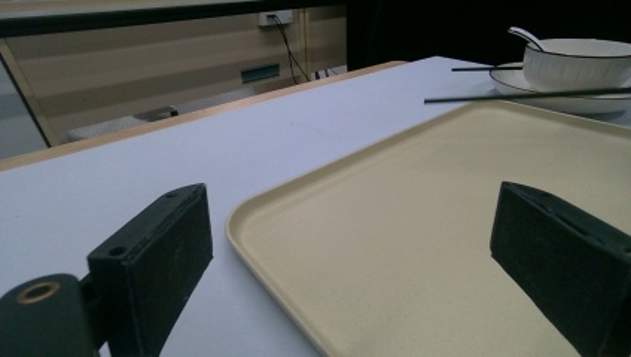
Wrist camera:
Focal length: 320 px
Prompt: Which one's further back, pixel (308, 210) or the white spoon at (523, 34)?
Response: the white spoon at (523, 34)

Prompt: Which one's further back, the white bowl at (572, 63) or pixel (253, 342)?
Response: the white bowl at (572, 63)

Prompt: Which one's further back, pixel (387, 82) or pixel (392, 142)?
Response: pixel (387, 82)

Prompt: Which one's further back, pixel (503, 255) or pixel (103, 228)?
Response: pixel (103, 228)

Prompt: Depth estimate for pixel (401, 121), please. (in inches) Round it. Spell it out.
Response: fifteen inches

